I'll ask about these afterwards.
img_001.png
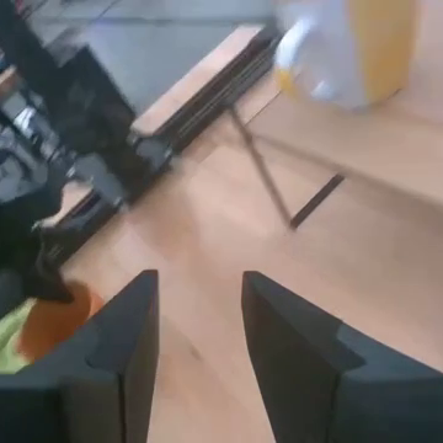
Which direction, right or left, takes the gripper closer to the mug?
right
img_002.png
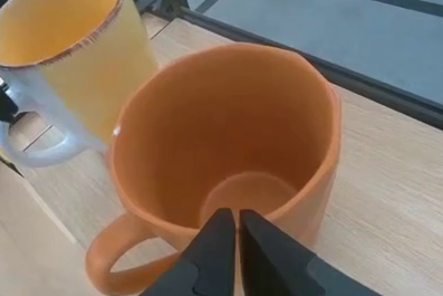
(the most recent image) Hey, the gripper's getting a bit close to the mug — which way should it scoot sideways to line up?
left
